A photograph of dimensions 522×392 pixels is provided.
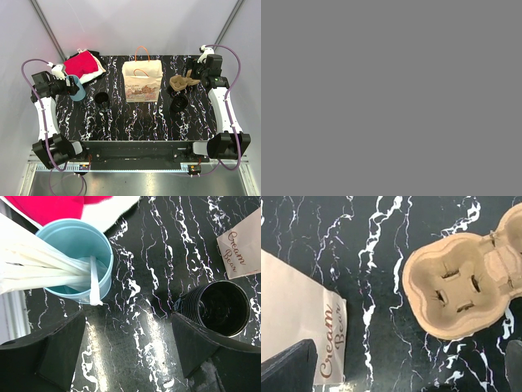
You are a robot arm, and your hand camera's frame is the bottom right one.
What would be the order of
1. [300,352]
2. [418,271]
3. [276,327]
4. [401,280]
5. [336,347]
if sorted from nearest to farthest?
[300,352]
[276,327]
[418,271]
[336,347]
[401,280]

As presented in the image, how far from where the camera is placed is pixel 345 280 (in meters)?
0.456

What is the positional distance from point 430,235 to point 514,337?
6.71 inches

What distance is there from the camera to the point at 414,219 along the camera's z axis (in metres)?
0.449

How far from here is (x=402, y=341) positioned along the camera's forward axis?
1.369 feet

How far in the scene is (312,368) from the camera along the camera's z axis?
145mm

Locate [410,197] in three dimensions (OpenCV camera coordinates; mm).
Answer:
(27, -134, 458)

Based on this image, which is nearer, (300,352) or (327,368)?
(300,352)

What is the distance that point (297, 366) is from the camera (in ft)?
0.416

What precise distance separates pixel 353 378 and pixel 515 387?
0.317 meters

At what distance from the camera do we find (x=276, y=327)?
29.5cm

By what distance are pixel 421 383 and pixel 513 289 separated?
6.32 inches

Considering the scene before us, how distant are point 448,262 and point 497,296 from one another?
69 millimetres

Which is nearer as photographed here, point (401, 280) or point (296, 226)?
point (401, 280)

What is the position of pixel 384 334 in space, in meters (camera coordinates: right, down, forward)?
(-0.009, 0.053, 0.426)

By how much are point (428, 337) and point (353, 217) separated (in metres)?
0.203

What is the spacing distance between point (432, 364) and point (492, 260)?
148mm

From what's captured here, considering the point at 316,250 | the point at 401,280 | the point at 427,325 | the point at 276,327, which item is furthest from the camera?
the point at 316,250

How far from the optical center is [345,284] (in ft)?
1.493

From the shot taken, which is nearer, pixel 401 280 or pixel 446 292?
pixel 446 292

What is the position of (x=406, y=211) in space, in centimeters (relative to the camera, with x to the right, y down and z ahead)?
(2.2, -11.3, 45.5)

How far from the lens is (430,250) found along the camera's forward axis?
14.26 inches

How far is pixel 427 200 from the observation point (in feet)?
1.477
